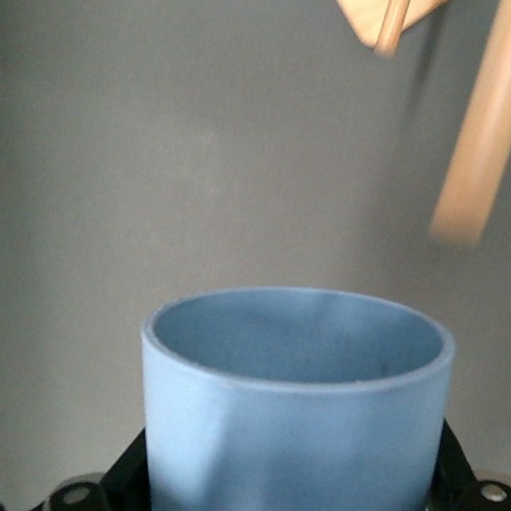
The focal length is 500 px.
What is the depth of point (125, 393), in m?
0.627
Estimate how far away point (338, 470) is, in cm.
9.8
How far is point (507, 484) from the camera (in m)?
0.110
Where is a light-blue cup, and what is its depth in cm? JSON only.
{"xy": [295, 399], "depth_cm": 9.4}
